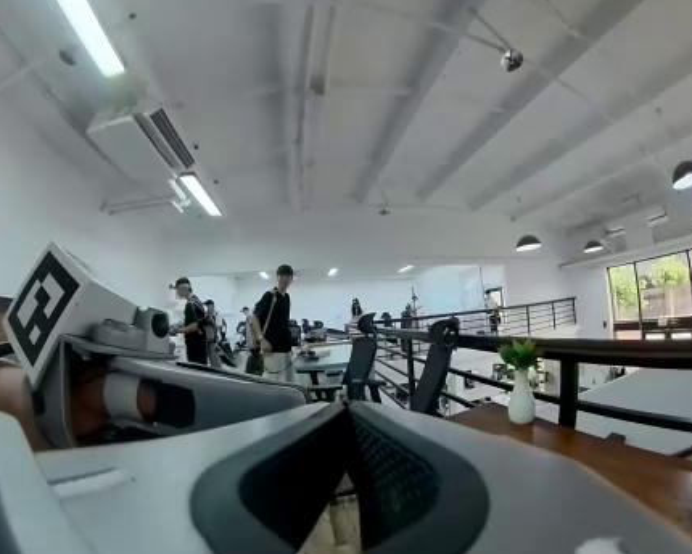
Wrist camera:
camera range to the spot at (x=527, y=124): 295.6 cm
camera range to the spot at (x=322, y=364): 231.0 cm
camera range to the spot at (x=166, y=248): 467.6 cm
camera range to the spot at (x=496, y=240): 560.7 cm
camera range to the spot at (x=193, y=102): 221.1 cm
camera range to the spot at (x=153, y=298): 413.2 cm
